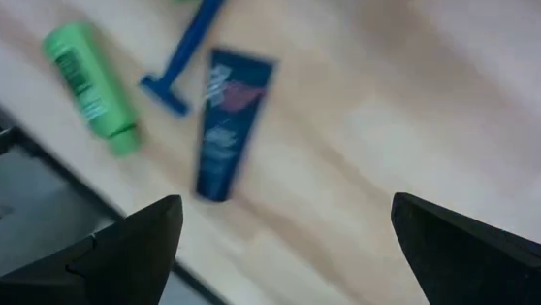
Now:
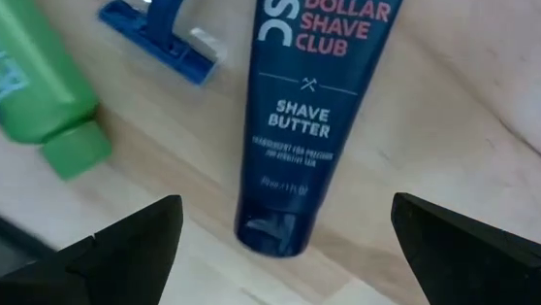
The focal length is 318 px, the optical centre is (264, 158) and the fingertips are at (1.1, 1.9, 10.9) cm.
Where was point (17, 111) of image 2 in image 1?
[101, 122]
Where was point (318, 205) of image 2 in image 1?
[232, 177]
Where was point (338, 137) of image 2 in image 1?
[240, 144]
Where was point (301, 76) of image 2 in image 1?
[224, 116]
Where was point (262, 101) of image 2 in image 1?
[208, 126]
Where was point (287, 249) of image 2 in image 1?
[218, 198]
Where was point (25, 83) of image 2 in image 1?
[106, 110]
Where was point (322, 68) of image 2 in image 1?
[233, 113]
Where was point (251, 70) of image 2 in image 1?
[205, 110]
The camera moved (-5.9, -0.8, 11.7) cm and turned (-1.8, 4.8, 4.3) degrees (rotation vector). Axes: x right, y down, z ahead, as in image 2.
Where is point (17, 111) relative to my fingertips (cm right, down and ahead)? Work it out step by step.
Match in image 1: (101, 122)
Lens distortion: small
Corrected for the turn = (101, 122) rotated by (1.8, -4.8, -4.3) degrees = (62, 124)
Parallax in x = 62 - 17 = 45 px
Pixels from centre = 62 - 264 = -202 px
Depth = (focal length * move right - pixels from centre * move ahead) / parallax = (318 * (-5.9) - (-202) * 11.7) / 45 = (-1876.2 - (-2363.4)) / 45 = 487.2 / 45 = 10.8 cm
Right of the camera = (x - centre x) * depth / focal length = (17 - 264) * 10.8 / 318 = -8.4 cm
Down from the camera = (y - centre y) * depth / focal length = (111 - 158) * 10.8 / 318 = -1.6 cm
From the fingertips = (right, down, depth) - fingertips = (-8.4, -1.6, 10.8) - (1.1, 1.9, 10.9) = (-9.5, -3.5, -0.1) cm
If I closed now, would that point be between the fingertips? no
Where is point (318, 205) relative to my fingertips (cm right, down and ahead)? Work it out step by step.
Match in image 1: (232, 177)
Lens distortion: small
Corrected for the turn = (232, 177) rotated by (1.8, -4.8, -4.3) degrees = (206, 171)
Parallax in x = 206 - 318 = -112 px
Pixels from centre = 206 - 264 = -58 px
Depth = (focal length * move right - pixels from centre * move ahead) / parallax = (318 * (-5.9) - (-58) * 11.7) / (-112) = (-1876.2 - (-678.6)) / (-112) = -1197.6 / (-112) = 10.7 cm
Right of the camera = (x - centre x) * depth / focal length = (318 - 264) * 10.7 / 318 = 1.8 cm
Down from the camera = (y - centre y) * depth / focal length = (205 - 158) * 10.7 / 318 = 1.6 cm
From the fingertips = (right, down, depth) - fingertips = (1.8, 1.6, 10.7) - (1.1, 1.9, 10.9) = (0.7, -0.3, -0.2) cm
If I closed now, would that point be between the fingertips? yes
